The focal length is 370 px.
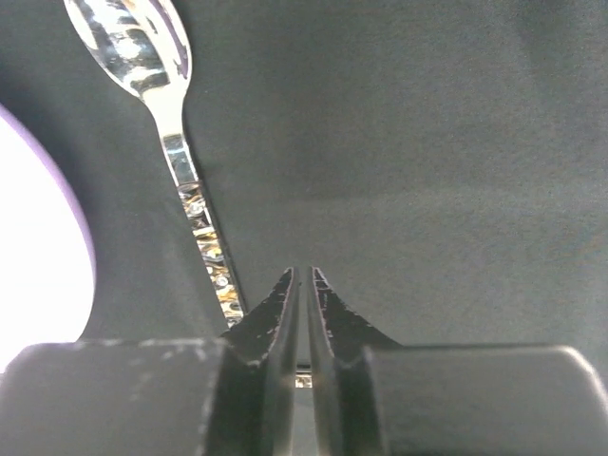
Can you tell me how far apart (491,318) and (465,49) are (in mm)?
143

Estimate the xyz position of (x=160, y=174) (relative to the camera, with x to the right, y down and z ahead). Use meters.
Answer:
(-0.073, -0.030, 0.186)

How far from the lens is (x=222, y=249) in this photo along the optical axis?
0.200m

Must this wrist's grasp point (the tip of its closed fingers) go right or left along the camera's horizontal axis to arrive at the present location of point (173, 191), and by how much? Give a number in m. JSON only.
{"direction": "left", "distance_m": 0.066}

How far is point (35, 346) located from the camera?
3.5 centimetres

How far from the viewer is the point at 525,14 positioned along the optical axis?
0.139 metres

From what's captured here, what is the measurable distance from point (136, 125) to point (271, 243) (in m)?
0.087

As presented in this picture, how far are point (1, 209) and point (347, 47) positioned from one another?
0.653 feet

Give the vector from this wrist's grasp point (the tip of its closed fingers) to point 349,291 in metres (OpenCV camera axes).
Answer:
(0.026, 0.015, 0.060)

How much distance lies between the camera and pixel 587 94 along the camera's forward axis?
5.89 inches

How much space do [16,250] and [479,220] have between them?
0.838ft

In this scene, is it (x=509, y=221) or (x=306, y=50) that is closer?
(x=306, y=50)

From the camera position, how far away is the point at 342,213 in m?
0.187

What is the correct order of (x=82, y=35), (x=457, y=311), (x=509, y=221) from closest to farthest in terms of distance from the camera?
(x=82, y=35) < (x=509, y=221) < (x=457, y=311)

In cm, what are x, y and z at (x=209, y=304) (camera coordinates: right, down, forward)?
(-5.8, 4.3, 22.3)

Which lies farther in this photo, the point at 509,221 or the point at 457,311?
the point at 457,311

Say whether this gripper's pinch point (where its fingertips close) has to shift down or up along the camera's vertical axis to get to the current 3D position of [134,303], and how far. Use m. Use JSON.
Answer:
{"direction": "down", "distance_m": 0.026}

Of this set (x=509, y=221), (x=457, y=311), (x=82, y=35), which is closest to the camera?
(x=82, y=35)

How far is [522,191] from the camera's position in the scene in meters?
0.172

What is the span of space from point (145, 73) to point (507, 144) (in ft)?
0.525

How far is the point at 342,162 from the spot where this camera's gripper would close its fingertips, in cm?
5.9

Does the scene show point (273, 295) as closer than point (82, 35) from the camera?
Yes

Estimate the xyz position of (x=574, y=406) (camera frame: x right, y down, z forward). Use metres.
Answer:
(0.022, 0.014, 0.030)

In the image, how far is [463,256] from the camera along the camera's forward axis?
19.2cm

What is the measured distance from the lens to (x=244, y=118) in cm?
16.9

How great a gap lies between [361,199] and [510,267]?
0.286 ft

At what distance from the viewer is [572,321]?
0.204 meters
